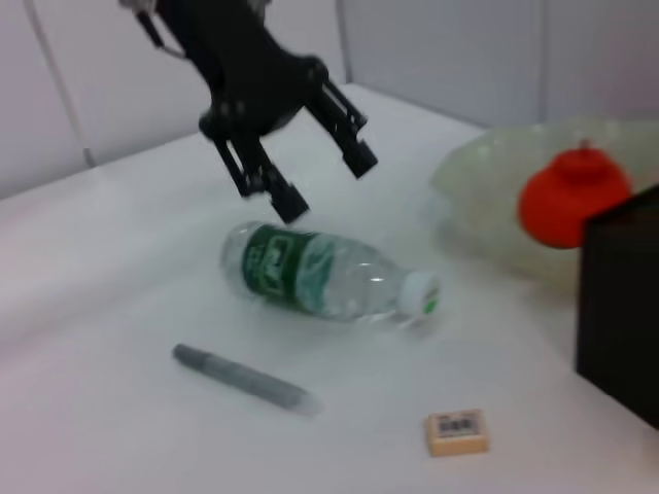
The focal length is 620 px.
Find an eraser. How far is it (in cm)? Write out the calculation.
Pixel: (458, 432)
Edge pixels: (428, 436), (486, 430)
Span in the image = sqrt((486 - 428)^2 + (436 - 430)^2) = 58 px
Actual span: about 3.3 cm
Depth = focal length * actual span / span in the image = 620 * 3.3 / 58 = 35.3 cm
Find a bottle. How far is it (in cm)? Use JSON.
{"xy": [331, 277], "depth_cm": 44.5}
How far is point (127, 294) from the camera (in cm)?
55.8
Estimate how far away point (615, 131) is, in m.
0.562
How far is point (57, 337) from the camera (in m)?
0.520
